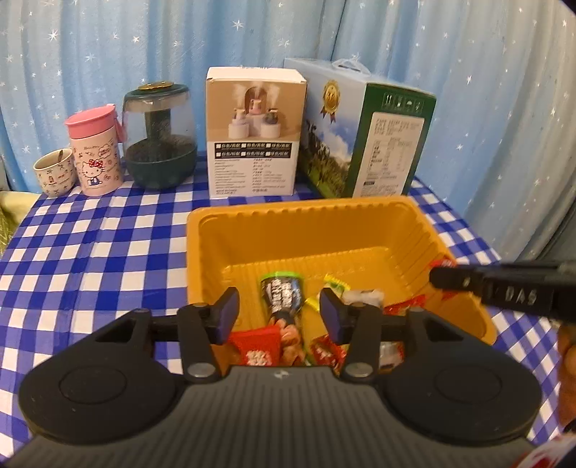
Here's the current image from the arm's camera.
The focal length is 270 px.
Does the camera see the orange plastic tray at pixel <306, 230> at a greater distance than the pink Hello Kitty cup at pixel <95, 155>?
No
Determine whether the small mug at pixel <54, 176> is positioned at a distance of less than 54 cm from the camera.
Yes
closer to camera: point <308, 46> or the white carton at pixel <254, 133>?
The white carton at pixel <254, 133>
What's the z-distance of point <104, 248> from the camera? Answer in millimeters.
Approximately 298 mm
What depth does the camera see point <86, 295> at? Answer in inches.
Approximately 9.5 in
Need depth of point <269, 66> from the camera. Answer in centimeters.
Approximately 47.1 cm
